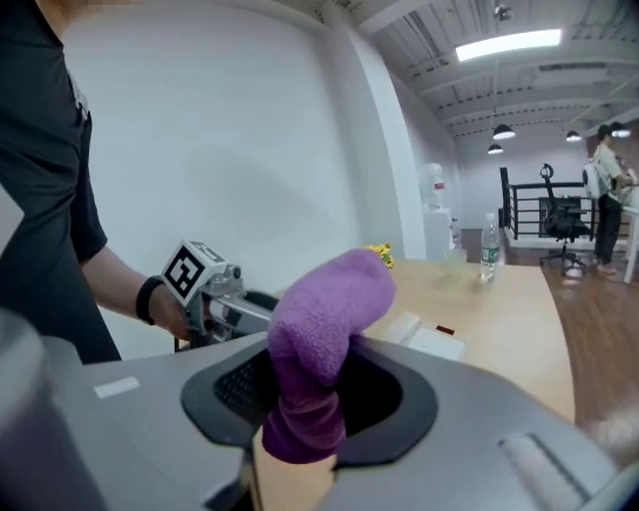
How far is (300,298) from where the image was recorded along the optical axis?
0.087 meters

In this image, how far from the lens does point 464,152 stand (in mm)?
3846

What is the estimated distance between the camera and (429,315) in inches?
17.79

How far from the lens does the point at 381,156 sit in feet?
3.517

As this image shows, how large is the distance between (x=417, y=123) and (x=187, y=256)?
3.542 metres

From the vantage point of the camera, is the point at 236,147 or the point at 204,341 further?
the point at 236,147

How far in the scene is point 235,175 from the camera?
67.7 cm

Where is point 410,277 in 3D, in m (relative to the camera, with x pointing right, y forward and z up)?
(0.380, 0.692, -0.092)

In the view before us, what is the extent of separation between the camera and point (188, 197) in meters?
0.565

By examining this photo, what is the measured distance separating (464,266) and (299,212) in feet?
2.555

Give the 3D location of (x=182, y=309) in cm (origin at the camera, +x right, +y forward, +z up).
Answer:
(-17.6, 18.8, -7.2)

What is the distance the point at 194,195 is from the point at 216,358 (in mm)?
734

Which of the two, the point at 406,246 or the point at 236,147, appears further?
the point at 406,246

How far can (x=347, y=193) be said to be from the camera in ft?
3.771

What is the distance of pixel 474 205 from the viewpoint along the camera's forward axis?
13.072 ft

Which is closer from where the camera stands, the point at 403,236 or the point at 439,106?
the point at 403,236

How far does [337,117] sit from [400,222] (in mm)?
865

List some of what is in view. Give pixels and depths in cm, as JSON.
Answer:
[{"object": "cloth", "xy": [323, 339], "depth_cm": 7.6}]
